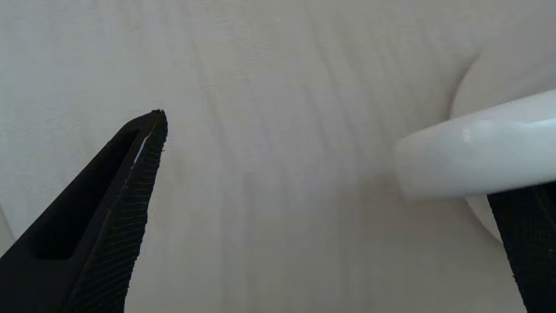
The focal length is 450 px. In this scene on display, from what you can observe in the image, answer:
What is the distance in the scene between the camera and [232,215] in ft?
0.507

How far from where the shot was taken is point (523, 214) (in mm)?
94

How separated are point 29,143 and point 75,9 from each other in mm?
51

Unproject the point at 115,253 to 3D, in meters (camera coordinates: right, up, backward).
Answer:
(-0.031, -0.018, -0.087)

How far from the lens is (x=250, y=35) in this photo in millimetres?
167

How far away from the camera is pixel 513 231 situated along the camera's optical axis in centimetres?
9.8

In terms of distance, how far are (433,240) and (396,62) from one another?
68mm

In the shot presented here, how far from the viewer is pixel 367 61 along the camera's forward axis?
170mm

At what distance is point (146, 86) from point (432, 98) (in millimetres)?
106

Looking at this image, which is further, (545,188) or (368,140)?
(368,140)

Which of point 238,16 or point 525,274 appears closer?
point 525,274

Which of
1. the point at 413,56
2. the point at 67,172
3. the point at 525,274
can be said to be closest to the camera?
the point at 525,274

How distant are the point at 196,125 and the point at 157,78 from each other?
0.073 feet

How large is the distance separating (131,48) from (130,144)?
2.83 inches

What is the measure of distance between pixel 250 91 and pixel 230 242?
5.4 cm

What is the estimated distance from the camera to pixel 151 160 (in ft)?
0.360

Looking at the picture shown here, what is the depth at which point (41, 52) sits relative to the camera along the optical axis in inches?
6.23

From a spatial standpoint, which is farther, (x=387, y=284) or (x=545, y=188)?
(x=387, y=284)

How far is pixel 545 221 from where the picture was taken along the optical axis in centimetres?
8.6

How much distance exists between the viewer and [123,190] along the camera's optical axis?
0.297 feet

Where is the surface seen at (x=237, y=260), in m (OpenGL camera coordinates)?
(-0.013, -0.035, -0.152)

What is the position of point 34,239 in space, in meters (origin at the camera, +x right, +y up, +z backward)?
(-0.042, -0.014, -0.078)

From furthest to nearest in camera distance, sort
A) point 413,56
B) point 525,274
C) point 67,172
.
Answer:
1. point 413,56
2. point 67,172
3. point 525,274
